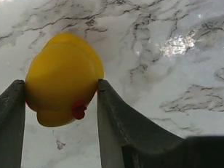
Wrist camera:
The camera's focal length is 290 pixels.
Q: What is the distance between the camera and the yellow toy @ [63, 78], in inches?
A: I'd say 5.2 inches.
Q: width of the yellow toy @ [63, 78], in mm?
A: Something like 34 millimeters.
